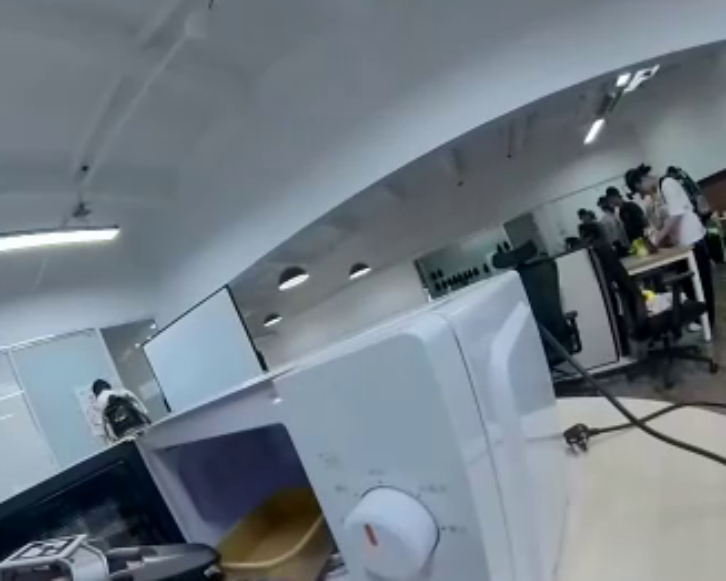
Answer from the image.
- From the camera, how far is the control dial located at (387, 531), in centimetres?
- 11 centimetres
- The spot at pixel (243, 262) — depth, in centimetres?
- 370 centimetres
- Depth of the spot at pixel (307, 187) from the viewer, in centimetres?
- 342 centimetres
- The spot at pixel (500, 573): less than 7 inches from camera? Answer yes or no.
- Yes
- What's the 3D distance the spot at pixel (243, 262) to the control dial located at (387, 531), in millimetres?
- 3854 millimetres
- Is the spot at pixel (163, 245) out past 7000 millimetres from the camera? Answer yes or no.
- No
